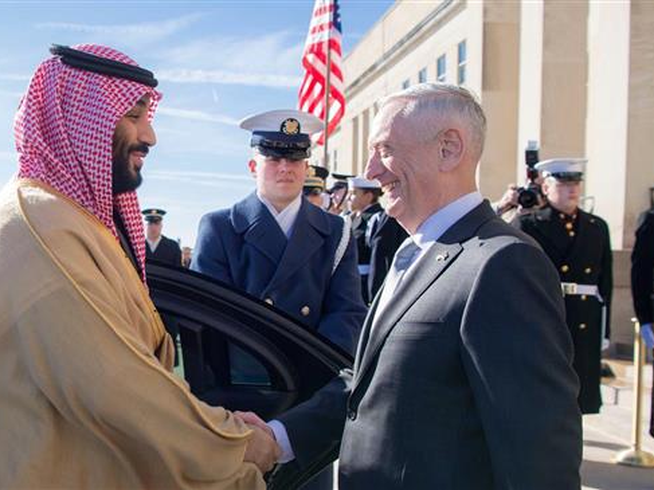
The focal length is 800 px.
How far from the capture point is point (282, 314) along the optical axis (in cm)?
249

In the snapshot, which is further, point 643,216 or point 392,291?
point 643,216

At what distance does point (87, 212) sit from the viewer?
186cm

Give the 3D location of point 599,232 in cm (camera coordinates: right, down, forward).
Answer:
(213, -9, 626)

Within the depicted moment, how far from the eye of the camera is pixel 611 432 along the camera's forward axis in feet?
22.5

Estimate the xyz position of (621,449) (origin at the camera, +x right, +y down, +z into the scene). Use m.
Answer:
(2.36, 1.64, 6.42)

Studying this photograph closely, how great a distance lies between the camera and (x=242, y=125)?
3751 millimetres

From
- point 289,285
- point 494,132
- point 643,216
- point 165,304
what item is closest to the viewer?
point 165,304

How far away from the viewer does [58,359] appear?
1565mm

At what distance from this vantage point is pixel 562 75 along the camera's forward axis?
1504 cm

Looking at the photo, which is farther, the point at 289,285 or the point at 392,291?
the point at 289,285

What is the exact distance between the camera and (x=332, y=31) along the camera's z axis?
11.9 meters

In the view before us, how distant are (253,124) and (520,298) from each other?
2.32 m

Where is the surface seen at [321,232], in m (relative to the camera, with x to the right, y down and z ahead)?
(-0.02, -0.05, 3.47)

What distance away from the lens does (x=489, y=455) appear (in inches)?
67.2

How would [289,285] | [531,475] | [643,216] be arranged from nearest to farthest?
[531,475], [289,285], [643,216]

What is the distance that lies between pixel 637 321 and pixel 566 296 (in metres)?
0.55

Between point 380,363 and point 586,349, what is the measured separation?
4601 millimetres

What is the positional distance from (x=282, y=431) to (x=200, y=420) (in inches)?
20.2

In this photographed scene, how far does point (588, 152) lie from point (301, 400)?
42.0 ft

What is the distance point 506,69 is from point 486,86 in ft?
2.11

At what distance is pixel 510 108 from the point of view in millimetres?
19473

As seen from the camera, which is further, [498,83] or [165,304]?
[498,83]
